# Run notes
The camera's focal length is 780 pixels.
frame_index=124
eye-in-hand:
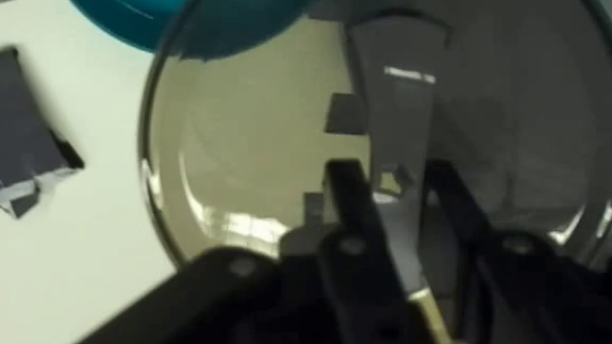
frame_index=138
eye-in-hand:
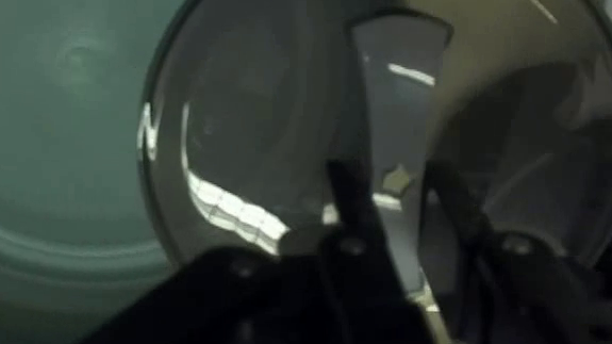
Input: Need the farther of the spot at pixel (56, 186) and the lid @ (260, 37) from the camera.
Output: the spot at pixel (56, 186)
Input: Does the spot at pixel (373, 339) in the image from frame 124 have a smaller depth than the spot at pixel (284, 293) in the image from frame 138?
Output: yes
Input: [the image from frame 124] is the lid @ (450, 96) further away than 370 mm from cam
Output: no
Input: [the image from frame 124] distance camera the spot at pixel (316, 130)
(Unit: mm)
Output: about 180 mm
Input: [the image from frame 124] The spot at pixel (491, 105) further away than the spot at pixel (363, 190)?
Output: yes
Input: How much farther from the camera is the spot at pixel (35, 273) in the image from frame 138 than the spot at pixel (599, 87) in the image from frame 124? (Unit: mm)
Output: 162 mm
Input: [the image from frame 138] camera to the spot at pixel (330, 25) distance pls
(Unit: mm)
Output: about 169 mm
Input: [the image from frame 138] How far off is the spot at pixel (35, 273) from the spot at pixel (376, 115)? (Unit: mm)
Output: about 230 mm
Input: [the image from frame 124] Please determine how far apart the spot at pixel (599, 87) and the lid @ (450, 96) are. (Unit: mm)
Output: about 35 mm
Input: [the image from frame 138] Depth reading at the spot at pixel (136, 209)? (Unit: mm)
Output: about 338 mm
